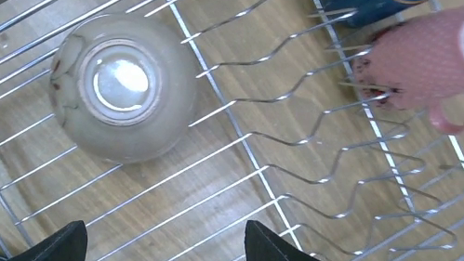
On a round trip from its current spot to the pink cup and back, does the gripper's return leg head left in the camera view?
yes
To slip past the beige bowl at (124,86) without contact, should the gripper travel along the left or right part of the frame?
right
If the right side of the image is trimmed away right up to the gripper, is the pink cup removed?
yes
